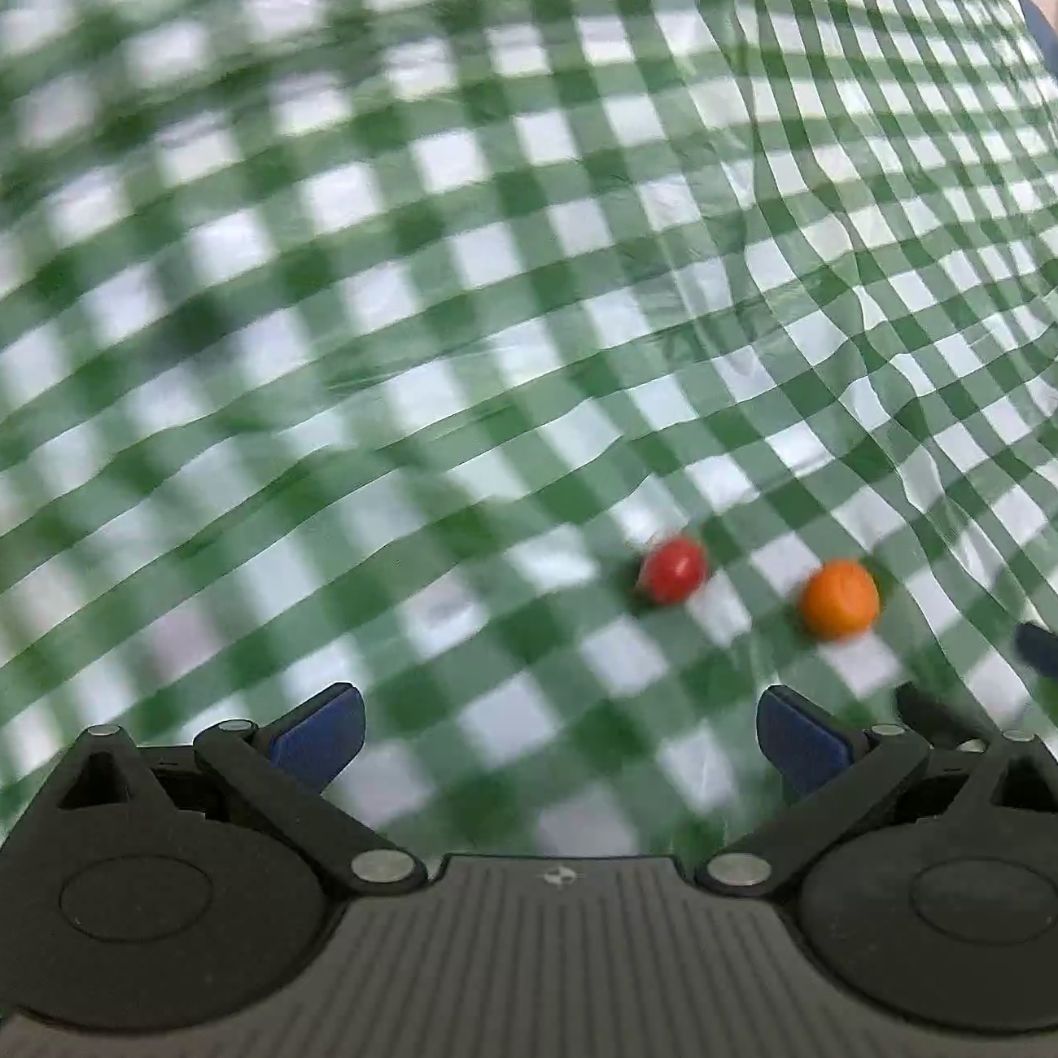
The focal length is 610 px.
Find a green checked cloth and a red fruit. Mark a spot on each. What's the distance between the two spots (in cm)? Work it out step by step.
Green checked cloth: pixel (345, 336), depth ≈ 28.4 cm
Red fruit: pixel (675, 567), depth ≈ 26.2 cm
Difference across the image ≈ 19.8 cm
Depth difference = 28.4 − 26.2 = 2.2 cm
Straight-line distance = √(difference across the image² + depth difference²) = √(19.8² + 2.2²) = 19.9 cm
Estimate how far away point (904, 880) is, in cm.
5.2
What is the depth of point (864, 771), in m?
0.079
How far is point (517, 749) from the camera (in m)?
0.236
